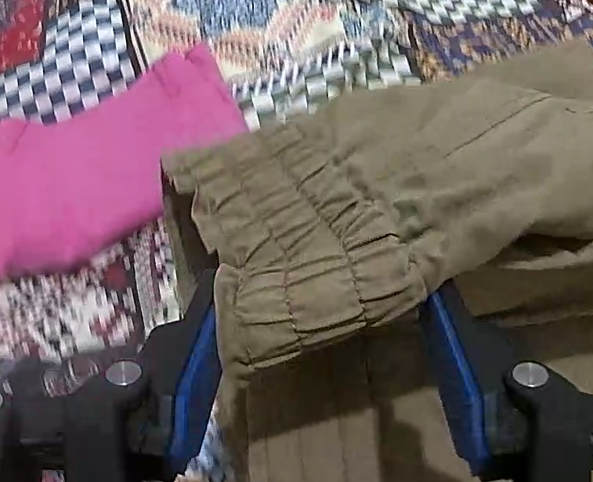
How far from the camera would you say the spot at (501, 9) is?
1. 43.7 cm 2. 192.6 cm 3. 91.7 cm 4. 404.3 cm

1

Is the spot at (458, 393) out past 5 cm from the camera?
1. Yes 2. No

1

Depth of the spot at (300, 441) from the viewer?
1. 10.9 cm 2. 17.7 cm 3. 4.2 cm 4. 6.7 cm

2

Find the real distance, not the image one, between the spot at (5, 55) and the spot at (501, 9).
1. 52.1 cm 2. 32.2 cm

1

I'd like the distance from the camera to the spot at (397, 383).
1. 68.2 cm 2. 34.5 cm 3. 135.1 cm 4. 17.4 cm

4

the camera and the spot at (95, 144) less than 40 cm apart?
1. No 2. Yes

2

